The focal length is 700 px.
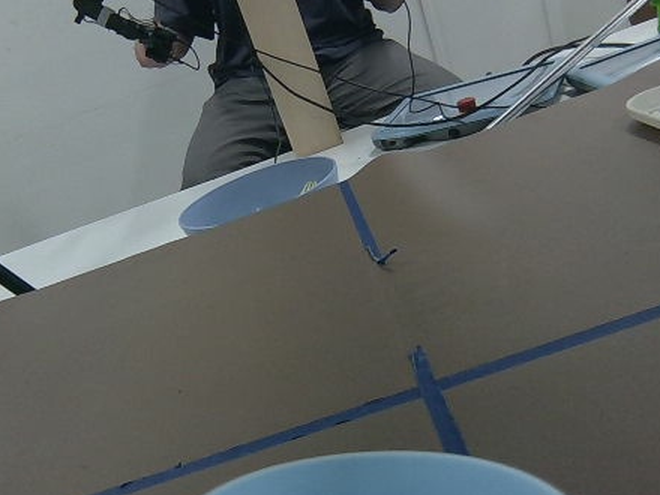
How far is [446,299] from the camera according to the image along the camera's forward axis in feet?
1.384

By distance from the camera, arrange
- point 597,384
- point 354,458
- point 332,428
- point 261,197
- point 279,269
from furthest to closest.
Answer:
1. point 261,197
2. point 279,269
3. point 332,428
4. point 597,384
5. point 354,458

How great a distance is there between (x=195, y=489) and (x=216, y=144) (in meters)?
1.188

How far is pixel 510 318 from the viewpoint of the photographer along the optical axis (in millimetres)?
380

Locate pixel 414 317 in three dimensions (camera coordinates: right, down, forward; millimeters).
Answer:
(51, 42, 415)

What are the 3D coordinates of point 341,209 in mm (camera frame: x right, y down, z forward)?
(10, -35, 638)

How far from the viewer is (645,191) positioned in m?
0.467

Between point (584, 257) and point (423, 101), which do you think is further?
point (423, 101)

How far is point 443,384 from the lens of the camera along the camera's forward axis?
13.57 inches

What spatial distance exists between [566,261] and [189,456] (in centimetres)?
24.3

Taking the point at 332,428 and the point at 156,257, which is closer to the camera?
the point at 332,428

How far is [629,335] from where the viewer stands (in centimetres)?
33.1

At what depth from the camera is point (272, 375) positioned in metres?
0.407

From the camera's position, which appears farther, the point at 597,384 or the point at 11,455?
the point at 11,455

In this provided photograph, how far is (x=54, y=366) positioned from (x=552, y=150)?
438 millimetres

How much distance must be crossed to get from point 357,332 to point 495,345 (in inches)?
3.64

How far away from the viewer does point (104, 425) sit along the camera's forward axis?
41.9cm

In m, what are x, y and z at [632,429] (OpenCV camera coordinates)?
(0.120, 0.073, 0.275)

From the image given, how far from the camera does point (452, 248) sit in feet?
1.594

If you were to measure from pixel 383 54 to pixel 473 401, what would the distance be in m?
1.334

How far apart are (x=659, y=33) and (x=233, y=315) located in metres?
1.001

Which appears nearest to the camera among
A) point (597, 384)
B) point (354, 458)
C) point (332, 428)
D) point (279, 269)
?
point (354, 458)

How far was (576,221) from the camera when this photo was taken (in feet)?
1.512
